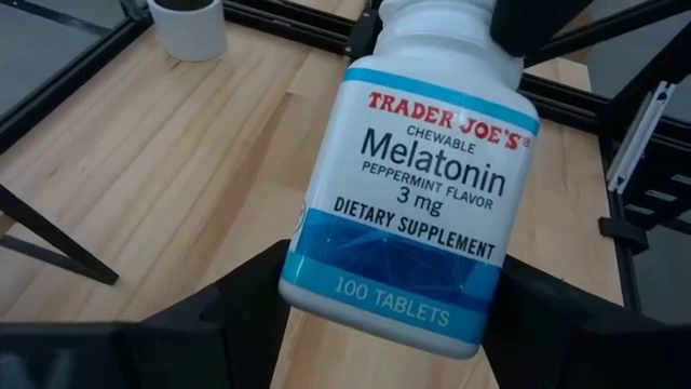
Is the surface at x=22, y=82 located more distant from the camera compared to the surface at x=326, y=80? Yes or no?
Yes
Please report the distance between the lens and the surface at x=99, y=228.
Roughly 36.2 centimeters
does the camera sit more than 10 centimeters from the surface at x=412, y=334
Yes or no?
No
